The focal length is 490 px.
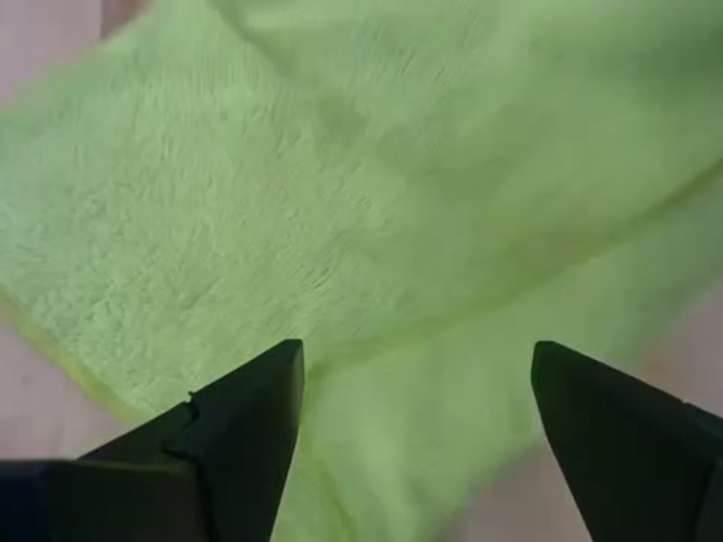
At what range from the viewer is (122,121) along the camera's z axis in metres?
0.21

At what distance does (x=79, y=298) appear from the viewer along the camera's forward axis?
175 millimetres

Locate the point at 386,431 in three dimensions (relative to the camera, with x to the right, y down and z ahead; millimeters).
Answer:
(9, 56, 169)

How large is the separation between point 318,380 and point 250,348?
27 mm

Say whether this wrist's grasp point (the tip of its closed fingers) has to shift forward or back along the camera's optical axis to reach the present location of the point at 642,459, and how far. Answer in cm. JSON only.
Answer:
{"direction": "back", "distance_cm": 4.1}

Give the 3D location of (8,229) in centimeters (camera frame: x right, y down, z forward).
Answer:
(-13.0, -1.5, 18.2)

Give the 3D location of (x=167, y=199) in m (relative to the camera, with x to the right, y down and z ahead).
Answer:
(-0.077, -0.028, 0.196)

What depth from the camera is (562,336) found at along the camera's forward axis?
193mm

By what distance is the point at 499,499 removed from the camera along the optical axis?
0.16 meters

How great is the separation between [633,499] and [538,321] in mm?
128

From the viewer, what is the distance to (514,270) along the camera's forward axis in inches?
8.00

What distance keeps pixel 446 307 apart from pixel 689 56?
0.715 ft

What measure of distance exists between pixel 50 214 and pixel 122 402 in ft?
0.26

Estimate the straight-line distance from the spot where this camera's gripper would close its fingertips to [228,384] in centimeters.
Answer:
4.5

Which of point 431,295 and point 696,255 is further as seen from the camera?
point 696,255

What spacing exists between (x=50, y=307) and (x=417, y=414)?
0.13 meters

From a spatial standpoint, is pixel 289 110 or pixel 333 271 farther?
pixel 289 110

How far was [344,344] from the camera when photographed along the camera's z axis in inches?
7.11

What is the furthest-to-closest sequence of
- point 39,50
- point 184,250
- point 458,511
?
point 39,50
point 184,250
point 458,511

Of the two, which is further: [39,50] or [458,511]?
[39,50]

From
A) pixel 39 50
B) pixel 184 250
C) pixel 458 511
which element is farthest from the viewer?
pixel 39 50

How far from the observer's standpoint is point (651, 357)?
0.638ft

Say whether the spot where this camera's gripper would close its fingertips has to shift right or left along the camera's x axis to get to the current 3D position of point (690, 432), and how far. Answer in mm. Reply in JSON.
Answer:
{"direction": "right", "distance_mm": 30}

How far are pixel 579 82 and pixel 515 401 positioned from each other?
0.567 feet

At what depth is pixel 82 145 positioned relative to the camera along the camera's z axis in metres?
0.20

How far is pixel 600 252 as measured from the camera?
21.3 centimetres

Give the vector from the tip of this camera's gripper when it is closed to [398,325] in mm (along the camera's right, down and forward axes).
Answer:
(1, 1, 77)
